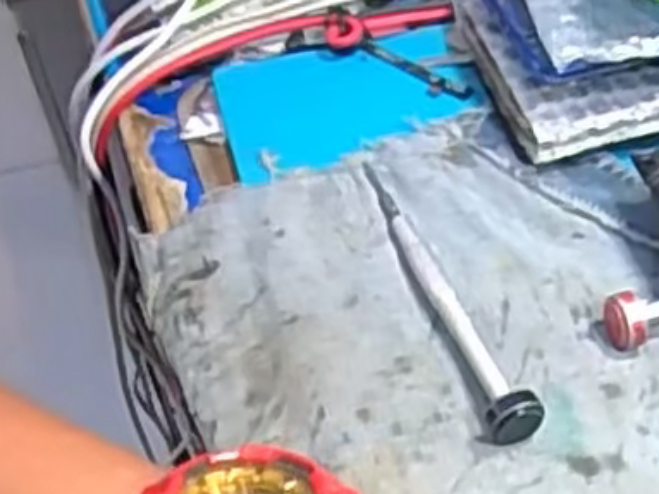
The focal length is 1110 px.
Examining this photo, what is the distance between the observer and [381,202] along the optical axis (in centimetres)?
39.2

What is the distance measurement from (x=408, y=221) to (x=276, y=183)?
5.2 centimetres

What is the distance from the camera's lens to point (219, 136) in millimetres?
428

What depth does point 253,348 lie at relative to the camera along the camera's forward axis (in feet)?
1.18

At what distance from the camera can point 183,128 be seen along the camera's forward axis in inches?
17.35

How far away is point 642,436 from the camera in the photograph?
322 millimetres

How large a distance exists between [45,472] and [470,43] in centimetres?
24.0

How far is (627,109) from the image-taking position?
15.50 inches

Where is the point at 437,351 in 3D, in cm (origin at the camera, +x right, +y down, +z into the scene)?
(3.5, 3.4, 35.1)

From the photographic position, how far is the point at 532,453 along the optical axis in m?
0.32

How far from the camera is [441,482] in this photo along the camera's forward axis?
319 mm

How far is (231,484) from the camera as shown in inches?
10.67

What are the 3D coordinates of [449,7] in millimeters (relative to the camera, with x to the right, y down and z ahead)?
(50, -98, 459)

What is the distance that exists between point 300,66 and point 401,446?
0.19 metres

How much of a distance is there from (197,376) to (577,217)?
0.14 metres

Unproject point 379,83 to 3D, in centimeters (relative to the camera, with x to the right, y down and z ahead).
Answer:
(2.0, -6.4, 44.0)
